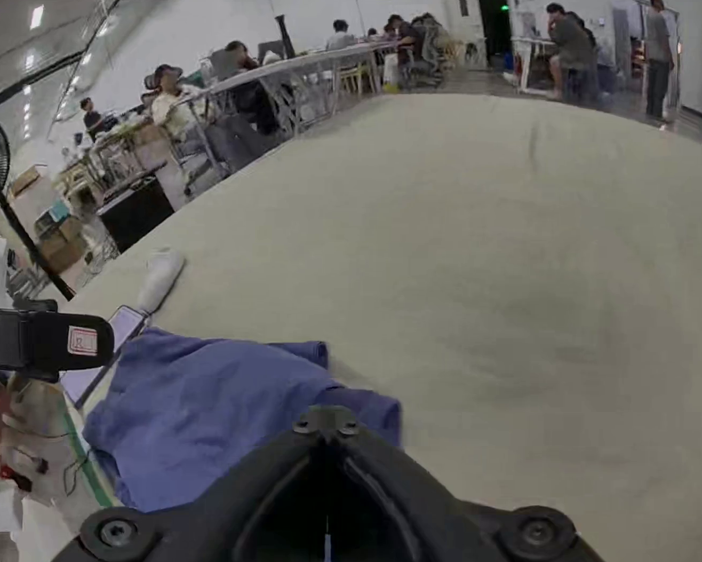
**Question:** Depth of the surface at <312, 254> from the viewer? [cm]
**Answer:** 39.8

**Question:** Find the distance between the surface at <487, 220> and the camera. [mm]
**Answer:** 382

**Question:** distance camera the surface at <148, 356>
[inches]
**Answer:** 10.6

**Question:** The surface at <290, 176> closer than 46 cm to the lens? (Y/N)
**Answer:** N

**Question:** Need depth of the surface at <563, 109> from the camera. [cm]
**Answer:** 77.1

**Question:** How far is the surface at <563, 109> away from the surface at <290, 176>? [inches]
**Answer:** 37.5

